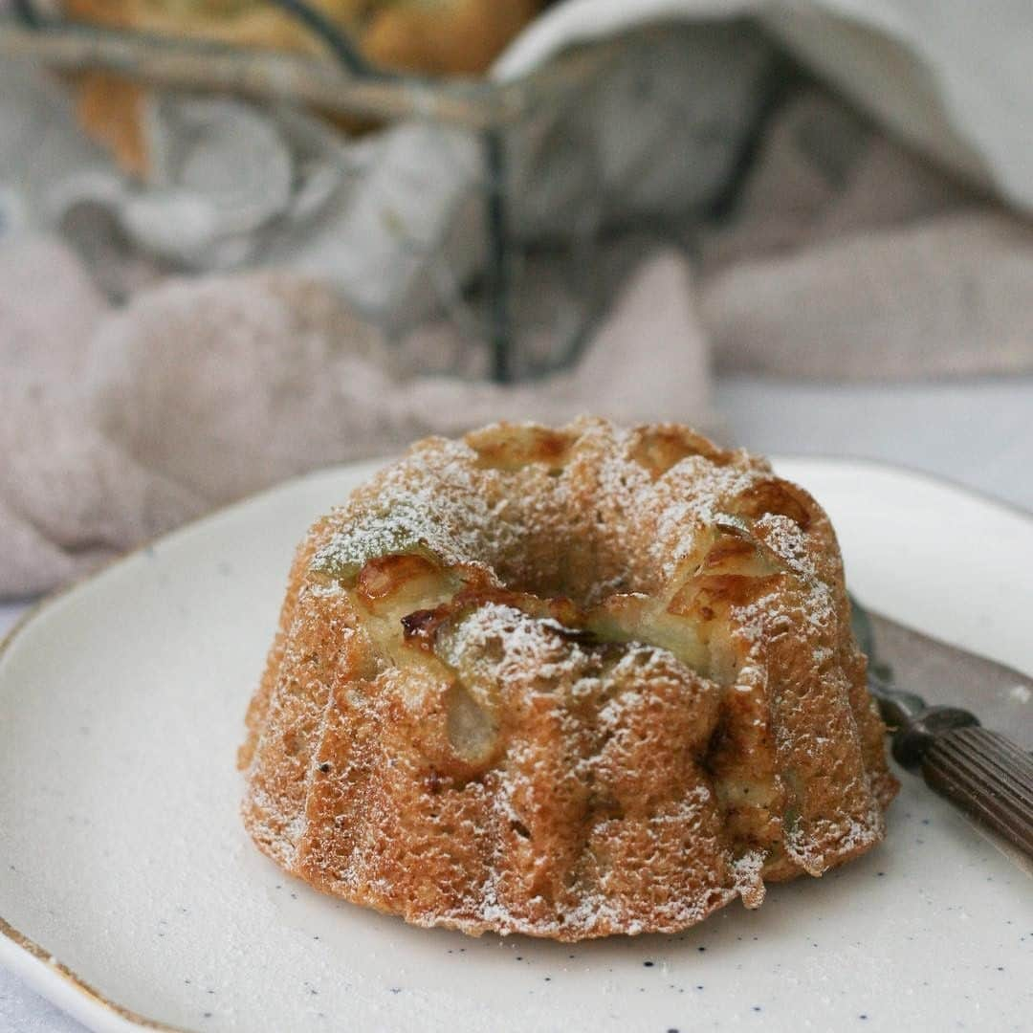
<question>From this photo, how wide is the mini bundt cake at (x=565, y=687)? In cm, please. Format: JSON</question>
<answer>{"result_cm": 9.3}</answer>
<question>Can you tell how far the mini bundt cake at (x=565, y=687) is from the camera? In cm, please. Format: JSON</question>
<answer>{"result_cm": 35.5}</answer>
